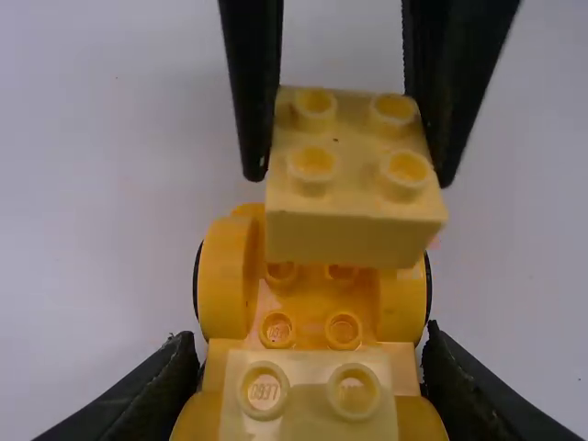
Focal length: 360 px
Input: Please report the distance between the lens and the surface at column 378, row 24.
Output: 19.6 cm.
Input: Checking: how far is the surface at column 30, row 147 from the surface at column 434, row 424?
Output: 18.0 cm.
Input: the camera and the surface at column 395, row 359 less than 3.7 cm apart? True or false?
Output: False.
